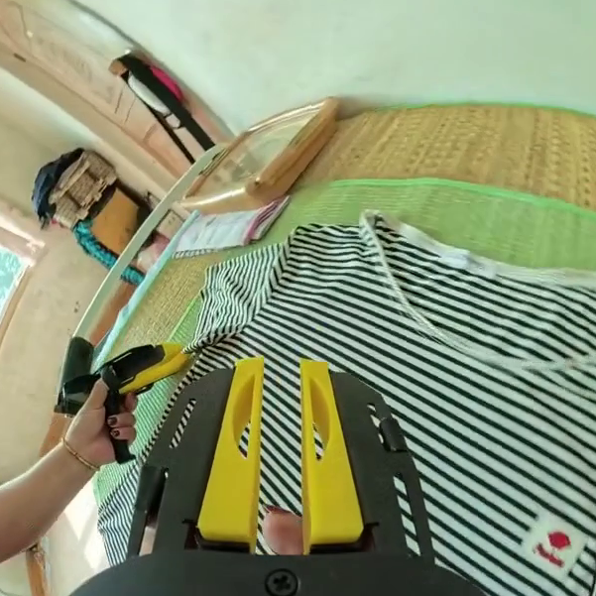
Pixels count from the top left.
farther from viewpoint the spot at (73, 258) vs the spot at (91, 202):
spot at (73, 258)
the spot at (175, 455) observed depth (centimetres):
6.4
camera range to the spot at (55, 332) (centimetres):
242.2
distance the spot at (239, 297) to the spot at (476, 279) (centimetres):
28.2
larger camera distance the spot at (239, 297) or the spot at (476, 279):
spot at (239, 297)
distance from camera to the spot at (377, 499) (centimetres):
5.6
the spot at (73, 258) to the spot at (55, 332) straight line (centimetres):
88.5
